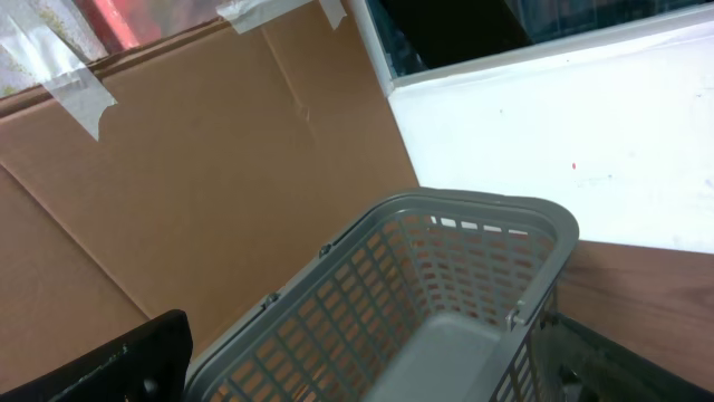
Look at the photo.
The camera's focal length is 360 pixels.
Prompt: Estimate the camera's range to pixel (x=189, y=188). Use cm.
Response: 51.1cm

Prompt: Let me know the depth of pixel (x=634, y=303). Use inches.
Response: 22.3in

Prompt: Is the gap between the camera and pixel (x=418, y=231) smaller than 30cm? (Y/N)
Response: N

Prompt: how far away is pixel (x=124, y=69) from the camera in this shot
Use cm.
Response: 45.0cm

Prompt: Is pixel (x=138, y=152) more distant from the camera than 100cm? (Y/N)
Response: N

